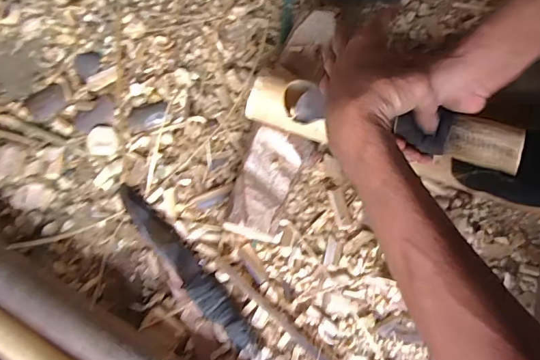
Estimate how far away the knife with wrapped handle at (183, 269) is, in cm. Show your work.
Opposite edges: (123, 184), (255, 357)
True size ≈ 27.9 cm
Size in pixels = √((255 - 123)² + (357 - 184)²) = 218 px
Focal length ≈ 410 px
Distance = focal length · true size / size in pixels = 410 · 27.9 / 218 = 52.5 cm
